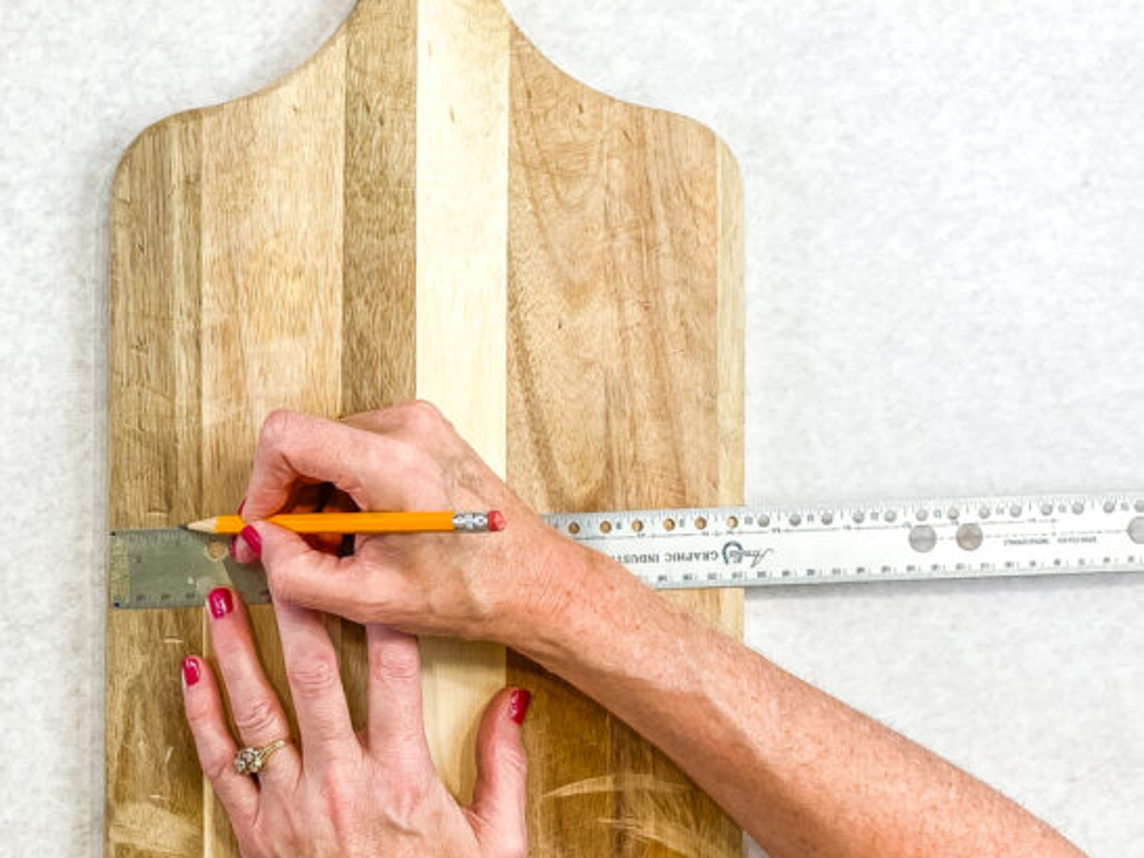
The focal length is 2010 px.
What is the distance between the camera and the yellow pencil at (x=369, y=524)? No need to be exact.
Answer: 68 cm
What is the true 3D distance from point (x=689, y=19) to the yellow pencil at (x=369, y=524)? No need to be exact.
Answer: 24 cm
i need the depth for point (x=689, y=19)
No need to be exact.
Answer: 78 cm
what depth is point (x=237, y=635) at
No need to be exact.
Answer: 72 cm
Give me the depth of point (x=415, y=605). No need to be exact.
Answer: 69 cm
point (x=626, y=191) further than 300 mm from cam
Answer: Yep
